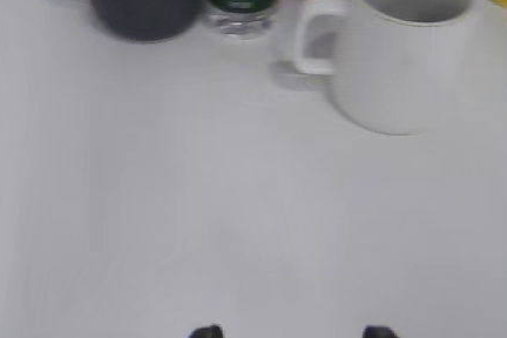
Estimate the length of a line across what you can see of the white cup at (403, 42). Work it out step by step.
Physical size: about 10.5 cm
Opposite edges: (303, 7), (460, 62)
Size in pixels = sqrt((460 - 303)^2 + (62 - 7)^2) = 166 px
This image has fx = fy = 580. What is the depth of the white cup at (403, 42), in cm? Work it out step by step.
Depth = focal length * physical size / size in pixels = 580 * 10.5 / 166 = 36.7 cm
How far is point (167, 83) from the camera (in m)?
0.425
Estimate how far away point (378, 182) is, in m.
0.373
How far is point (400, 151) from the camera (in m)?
0.390
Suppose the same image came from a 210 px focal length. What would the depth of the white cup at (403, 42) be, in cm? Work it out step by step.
Depth = focal length * physical size / size in pixels = 210 * 10.5 / 166 = 13.3 cm
